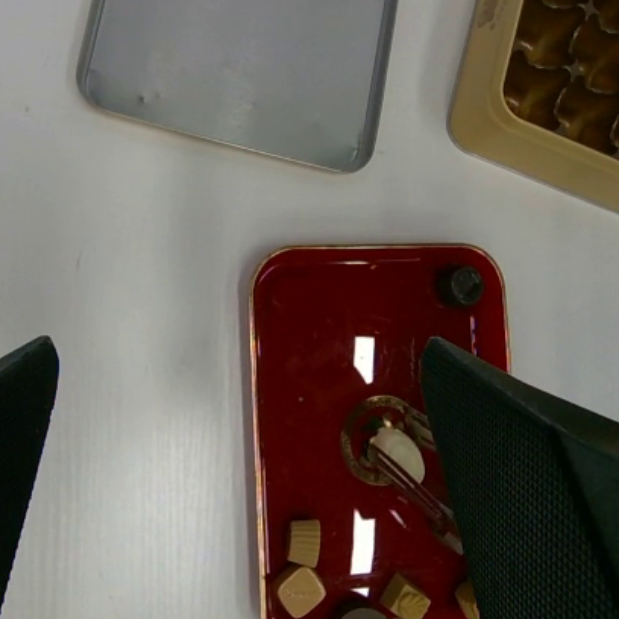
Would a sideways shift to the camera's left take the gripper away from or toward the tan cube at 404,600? away from
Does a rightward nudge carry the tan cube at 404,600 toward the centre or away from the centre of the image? away from the centre
